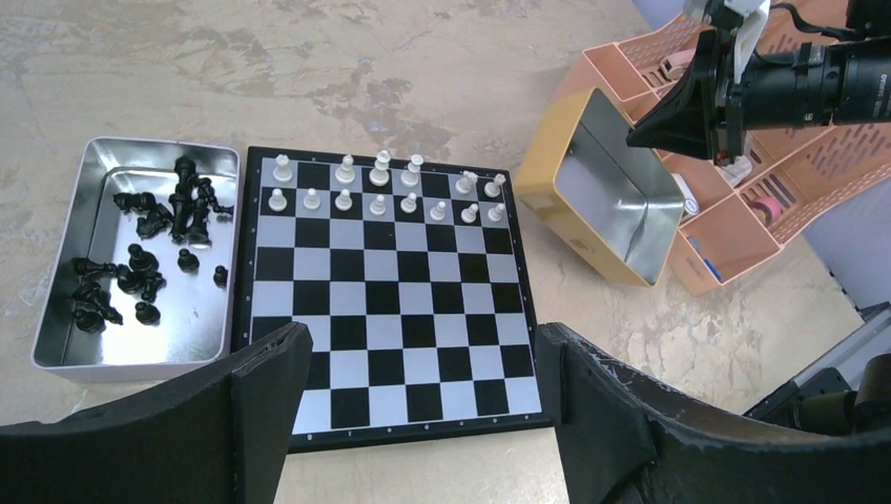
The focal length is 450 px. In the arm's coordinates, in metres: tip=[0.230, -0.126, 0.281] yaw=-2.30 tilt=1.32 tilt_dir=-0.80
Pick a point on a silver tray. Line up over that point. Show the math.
Silver tray: pixel (138, 352)
Spot straight below the gripper: (348, 426)
Error right in the image ≈ -0.168 m
Error up in the image ≈ 0.050 m
Image right, in the arm's axes = (cos(yaw), sin(yaw)) = (cos(-2.30), sin(-2.30)) = (-0.666, -0.746)
Image up, in the arm's axes = (-sin(yaw), cos(yaw)) = (0.746, -0.666)
Move = error right × image right + error up × image up = -0.168 × (-0.666, -0.746) + 0.050 × (0.746, -0.666) = (0.149, 0.092) m
Goal = tip + move = (0.230, -0.126) + (0.149, 0.092) = (0.379, -0.034) m
Length of the move = √(0.149² + 0.092²) = 0.175 m
Lined up to begin with (within 0.02 m)? 0.175 ≥ 0.02, so no
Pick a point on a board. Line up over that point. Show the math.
Board: pixel (403, 284)
Spot straight below the gripper: (348, 426)
Error right in the image ≈ 0.037 m
Error up in the image ≈ 0.130 m
Image right, in the arm's axes = (cos(yaw), sin(yaw)) = (cos(-2.30), sin(-2.30)) = (-0.666, -0.746)
Image up, in the arm's axes = (-sin(yaw), cos(yaw)) = (0.746, -0.666)
Move = error right × image right + error up × image up = 0.037 × (-0.666, -0.746) + 0.130 × (0.746, -0.666) = (0.072, -0.114) m
Goal = tip + move = (0.230, -0.126) + (0.072, -0.114) = (0.302, -0.240) m
Length of the move = √(0.072² + (-0.114)²) = 0.135 m
Lined up to begin with (within 0.02 m)? 0.135 ≥ 0.02, so no
